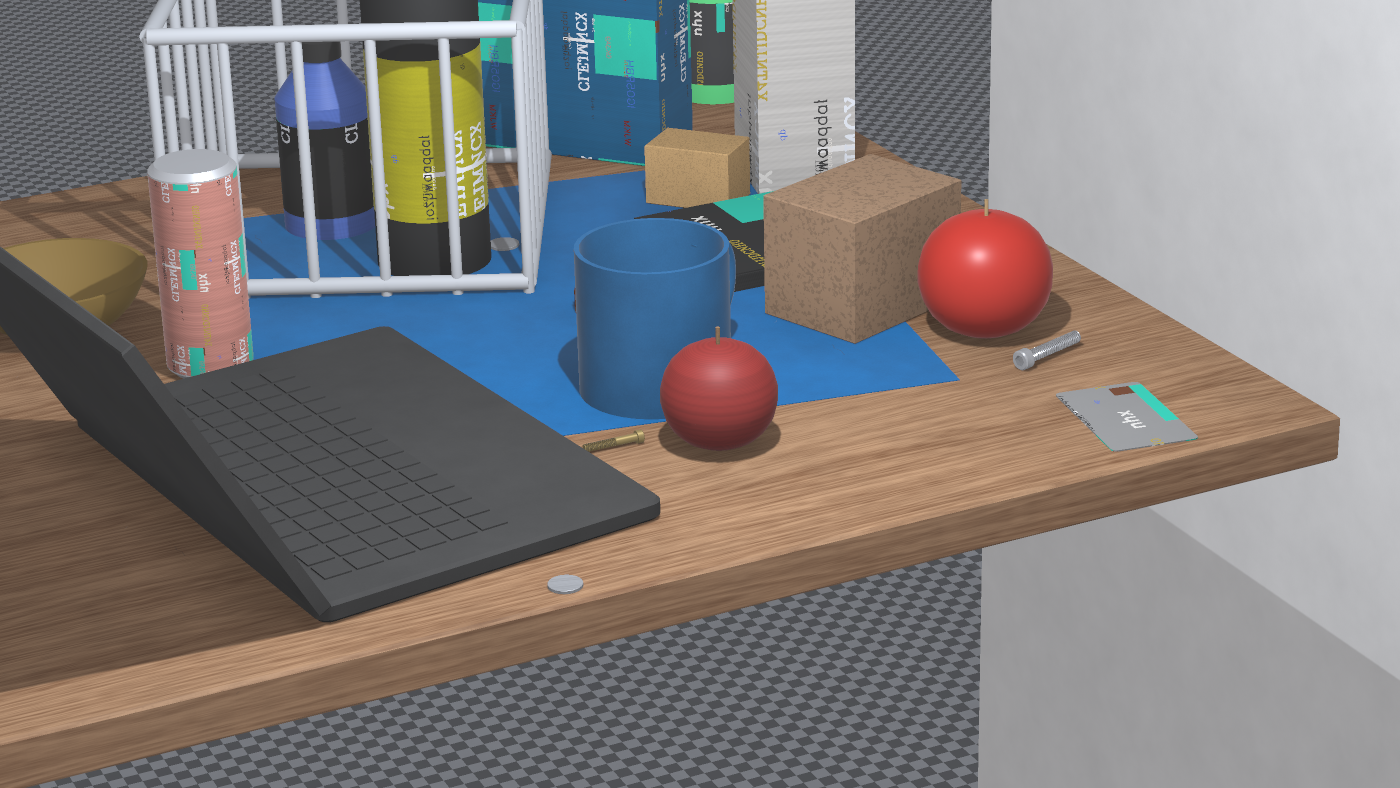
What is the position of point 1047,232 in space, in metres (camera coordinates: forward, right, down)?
(2.480, 0.283, -0.131)

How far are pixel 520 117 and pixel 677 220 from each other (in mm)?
155

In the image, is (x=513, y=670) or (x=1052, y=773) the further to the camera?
(x=513, y=670)

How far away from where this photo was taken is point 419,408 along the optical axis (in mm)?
1786

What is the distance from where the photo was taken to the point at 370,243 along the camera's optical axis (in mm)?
2068

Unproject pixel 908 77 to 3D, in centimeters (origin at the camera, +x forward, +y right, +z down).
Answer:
(512.4, 35.0, -53.2)

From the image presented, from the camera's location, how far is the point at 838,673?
128.39 inches

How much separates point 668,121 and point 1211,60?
39.9 cm

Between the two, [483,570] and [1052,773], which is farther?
[1052,773]

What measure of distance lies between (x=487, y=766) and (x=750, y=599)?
4.948ft

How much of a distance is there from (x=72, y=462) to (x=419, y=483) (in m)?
0.22

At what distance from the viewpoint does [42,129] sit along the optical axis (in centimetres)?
497.4

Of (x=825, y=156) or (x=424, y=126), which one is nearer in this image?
(x=424, y=126)

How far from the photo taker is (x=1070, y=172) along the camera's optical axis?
2.43 m

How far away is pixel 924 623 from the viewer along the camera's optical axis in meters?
3.36

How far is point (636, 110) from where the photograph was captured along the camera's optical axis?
218.2cm

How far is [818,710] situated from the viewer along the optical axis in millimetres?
3190

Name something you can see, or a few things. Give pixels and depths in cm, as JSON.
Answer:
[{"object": "bottle", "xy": [329, 147], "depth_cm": 205.0}, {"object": "bolt", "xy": [616, 441], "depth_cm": 175.6}]
